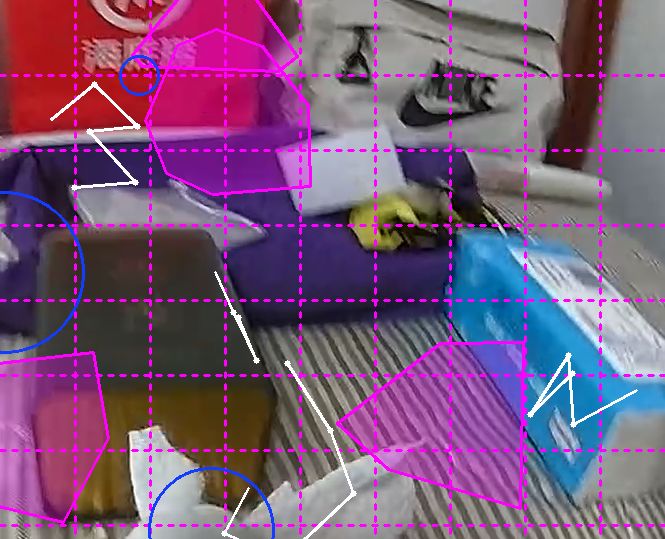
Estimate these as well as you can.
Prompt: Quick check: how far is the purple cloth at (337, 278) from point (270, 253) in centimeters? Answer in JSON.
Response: {"estimate_cm": 7.5}

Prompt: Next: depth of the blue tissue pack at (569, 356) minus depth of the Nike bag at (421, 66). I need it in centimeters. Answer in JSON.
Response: {"estimate_cm": -33.5}

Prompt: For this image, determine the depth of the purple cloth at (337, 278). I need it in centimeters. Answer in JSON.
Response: {"estimate_cm": 34.0}

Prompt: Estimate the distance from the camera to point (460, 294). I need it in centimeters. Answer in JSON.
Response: {"estimate_cm": 36.8}

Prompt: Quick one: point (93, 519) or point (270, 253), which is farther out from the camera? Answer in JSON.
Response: {"estimate": "point (270, 253)"}

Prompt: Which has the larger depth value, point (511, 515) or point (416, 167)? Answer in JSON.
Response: {"estimate": "point (416, 167)"}

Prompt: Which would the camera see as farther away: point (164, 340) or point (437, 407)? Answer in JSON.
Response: {"estimate": "point (437, 407)"}

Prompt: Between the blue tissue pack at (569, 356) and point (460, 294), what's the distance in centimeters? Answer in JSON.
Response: {"estimate_cm": 10.2}

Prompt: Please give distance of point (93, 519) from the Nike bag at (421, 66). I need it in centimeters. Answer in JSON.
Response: {"estimate_cm": 53.2}

